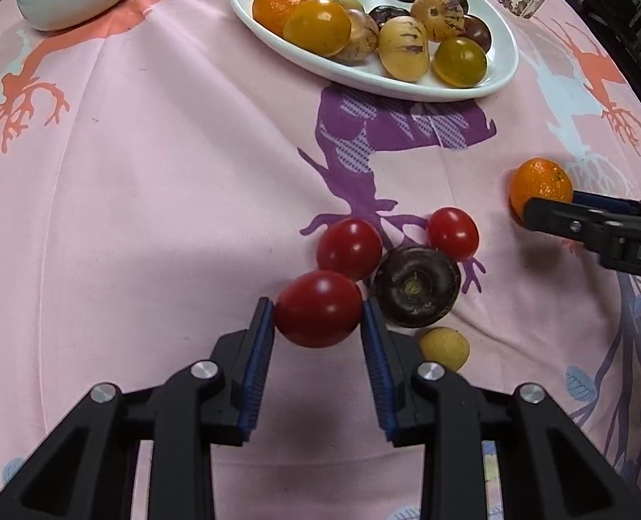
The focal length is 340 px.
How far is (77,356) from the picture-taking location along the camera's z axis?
138 millimetres

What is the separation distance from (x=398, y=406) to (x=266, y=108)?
184 millimetres

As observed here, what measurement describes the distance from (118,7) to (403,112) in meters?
0.284

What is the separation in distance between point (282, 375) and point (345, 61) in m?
0.204

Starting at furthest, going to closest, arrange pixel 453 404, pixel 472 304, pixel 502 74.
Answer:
pixel 502 74
pixel 472 304
pixel 453 404

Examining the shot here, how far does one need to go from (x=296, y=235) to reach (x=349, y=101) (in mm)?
97

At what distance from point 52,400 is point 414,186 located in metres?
0.241

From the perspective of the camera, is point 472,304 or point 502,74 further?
point 502,74

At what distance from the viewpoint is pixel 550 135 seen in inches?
9.29

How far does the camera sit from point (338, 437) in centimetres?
15.1

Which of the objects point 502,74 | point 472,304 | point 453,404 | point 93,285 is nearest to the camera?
point 453,404

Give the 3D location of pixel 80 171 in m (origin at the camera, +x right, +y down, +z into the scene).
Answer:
(-0.145, -0.049, 0.164)

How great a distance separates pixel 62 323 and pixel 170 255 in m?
0.073

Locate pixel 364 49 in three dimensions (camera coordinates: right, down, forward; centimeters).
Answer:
(3.0, -13.9, 19.5)

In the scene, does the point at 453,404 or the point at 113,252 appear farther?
the point at 113,252

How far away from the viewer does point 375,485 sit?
0.475 feet

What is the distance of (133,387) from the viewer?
0.462 feet

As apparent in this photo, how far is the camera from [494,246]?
7.61 inches

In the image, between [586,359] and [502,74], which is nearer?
[586,359]

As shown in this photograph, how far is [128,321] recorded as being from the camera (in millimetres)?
149

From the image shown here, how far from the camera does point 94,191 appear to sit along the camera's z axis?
6.41 inches

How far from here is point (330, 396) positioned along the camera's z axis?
15.7 centimetres

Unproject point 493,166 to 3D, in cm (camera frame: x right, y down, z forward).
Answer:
(12.2, -6.3, 21.2)
